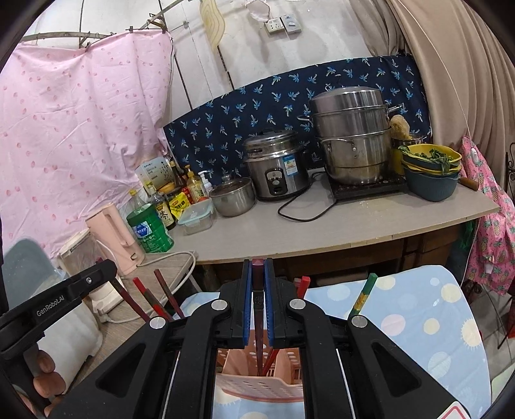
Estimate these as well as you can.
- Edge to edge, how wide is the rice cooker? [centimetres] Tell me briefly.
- I'd estimate 22.4cm.
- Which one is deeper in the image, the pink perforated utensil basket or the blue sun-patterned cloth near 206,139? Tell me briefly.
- Probably the blue sun-patterned cloth.
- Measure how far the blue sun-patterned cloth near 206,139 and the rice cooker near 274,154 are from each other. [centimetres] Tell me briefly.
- 50.5cm
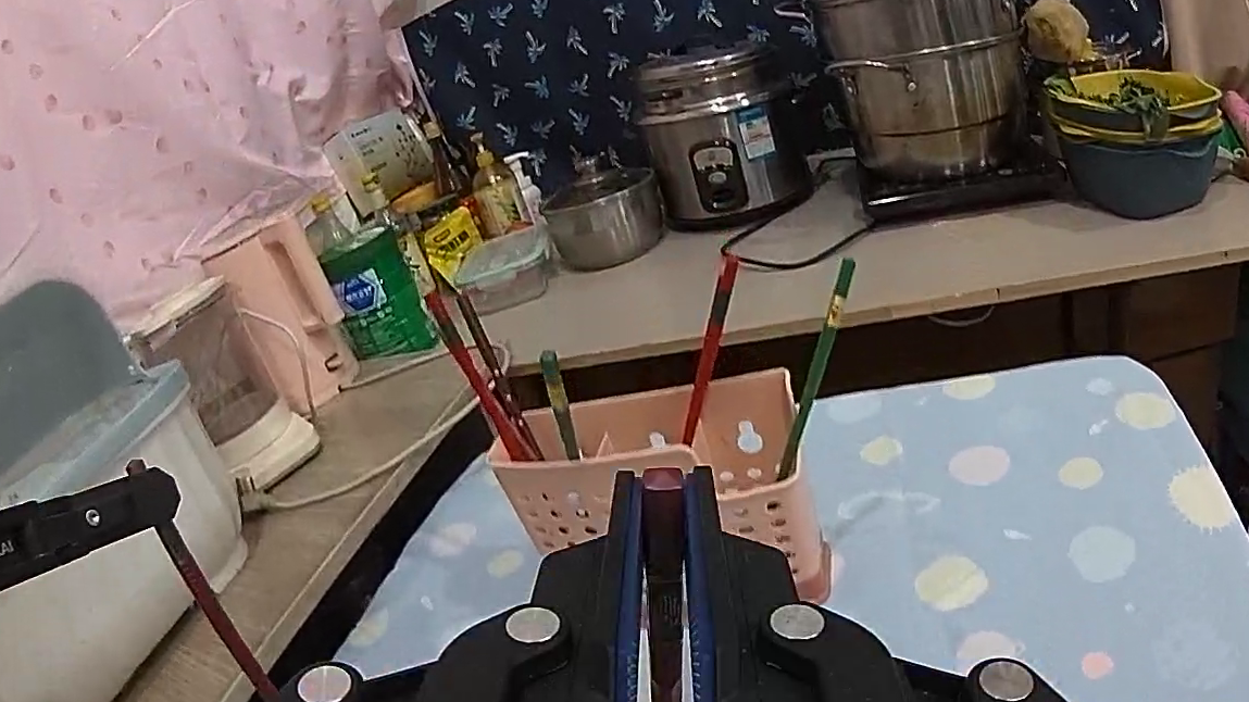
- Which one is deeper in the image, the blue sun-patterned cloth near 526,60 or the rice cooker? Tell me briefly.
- Probably the blue sun-patterned cloth.
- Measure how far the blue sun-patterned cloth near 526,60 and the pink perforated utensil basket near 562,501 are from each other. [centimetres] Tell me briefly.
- 106.8cm
